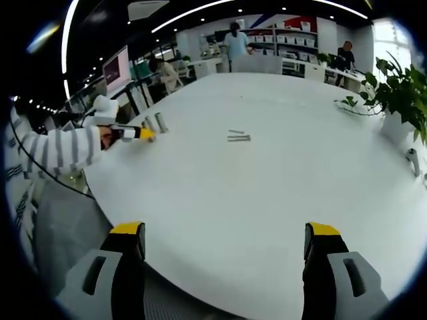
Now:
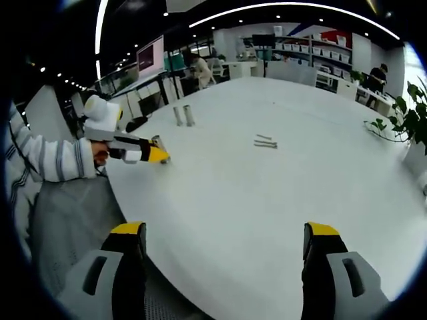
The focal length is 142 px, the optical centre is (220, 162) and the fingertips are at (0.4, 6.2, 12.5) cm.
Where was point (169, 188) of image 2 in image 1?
[153, 197]
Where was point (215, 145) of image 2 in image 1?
[190, 147]
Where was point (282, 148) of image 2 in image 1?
[256, 139]
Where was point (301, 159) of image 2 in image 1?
[276, 147]
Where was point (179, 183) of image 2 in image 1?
[161, 191]
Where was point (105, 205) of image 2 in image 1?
[97, 227]
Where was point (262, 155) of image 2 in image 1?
[237, 150]
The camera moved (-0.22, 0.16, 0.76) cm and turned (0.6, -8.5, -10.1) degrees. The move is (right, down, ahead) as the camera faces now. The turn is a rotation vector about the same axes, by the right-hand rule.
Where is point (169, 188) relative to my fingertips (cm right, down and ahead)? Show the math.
Same point in image 1: (153, 197)
Lens distortion: small
Corrected for the turn = (153, 197) rotated by (-0.6, 8.5, 10.1) degrees = (172, 187)
Parallax in x = 172 - 169 = 3 px, too small to triangulate
Depth ~ 24.6 cm
Right of the camera ~ -9.5 cm
Down from the camera ~ 4.8 cm
Offset = (right, down, depth) - fingertips = (-9.5, 4.8, 24.6) - (0.4, 6.2, 12.5) = (-9.9, -1.4, 12.1) cm
Between the fingers? no
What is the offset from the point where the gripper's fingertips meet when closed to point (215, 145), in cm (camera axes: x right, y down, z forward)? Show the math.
Same point in image 1: (190, 147)
Lens distortion: small
Corrected for the turn = (190, 147) rotated by (-0.6, 8.5, 10.1) degrees = (214, 146)
Parallax in x = 214 - 215 = -1 px, too small to triangulate
Depth ~ 32.7 cm
Right of the camera ~ -1.2 cm
Down from the camera ~ -4.1 cm
Offset = (right, down, depth) - fingertips = (-1.2, -4.1, 32.7) - (0.4, 6.2, 12.5) = (-1.6, -10.3, 20.2) cm
Between the fingers? no
